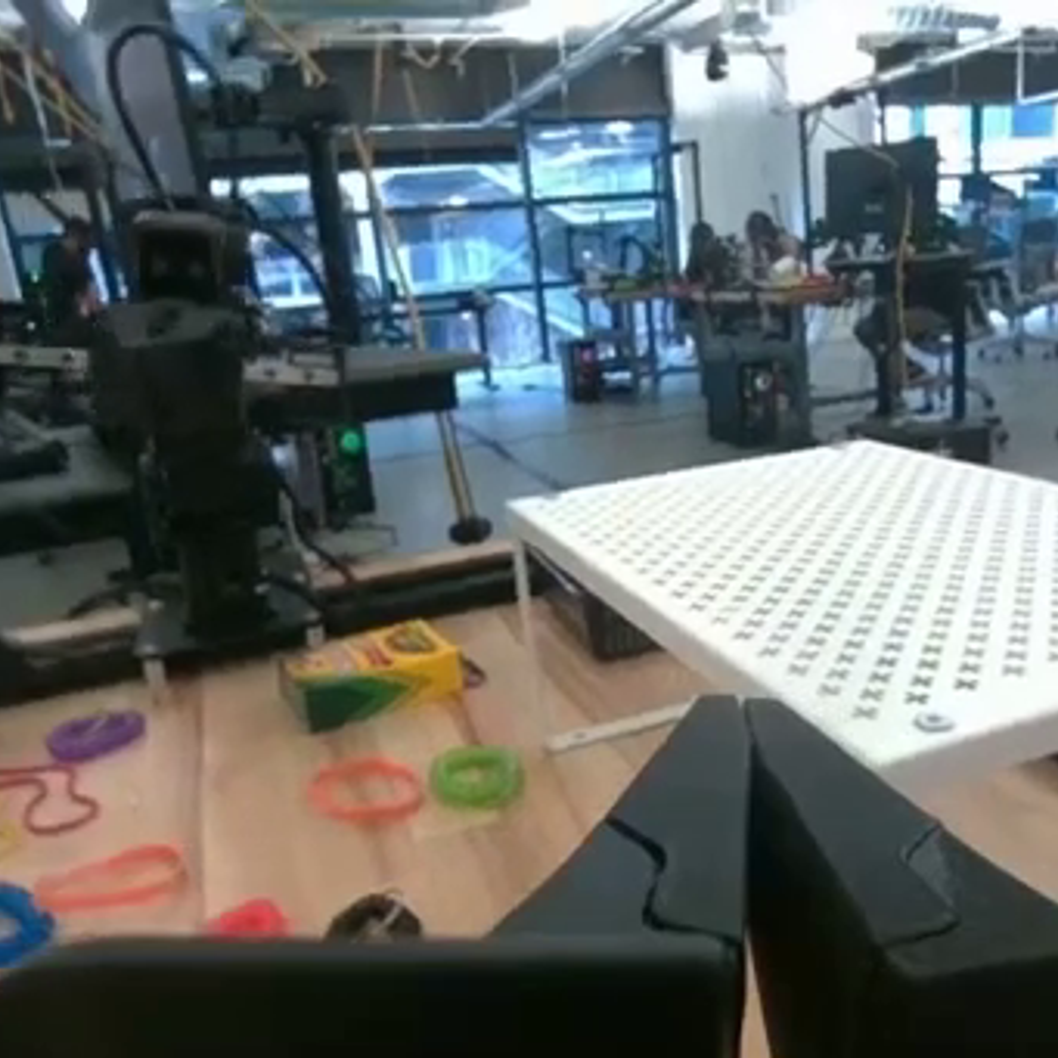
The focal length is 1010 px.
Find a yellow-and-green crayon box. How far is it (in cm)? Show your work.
Position in the image: (389, 668)
Opposite edges: (288, 697), (458, 649)
Apparent span = √((458 − 288)² + (697 − 649)²) = 177 px
Actual span ≈ 10.2 cm
Distance = focal length × actual span / apparent span = 1010 × 10.2 / 177 = 58.2 cm
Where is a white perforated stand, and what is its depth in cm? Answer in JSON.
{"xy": [988, 615], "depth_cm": 31.0}
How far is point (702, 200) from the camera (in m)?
4.821
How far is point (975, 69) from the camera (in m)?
4.584
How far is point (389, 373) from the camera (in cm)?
126.2
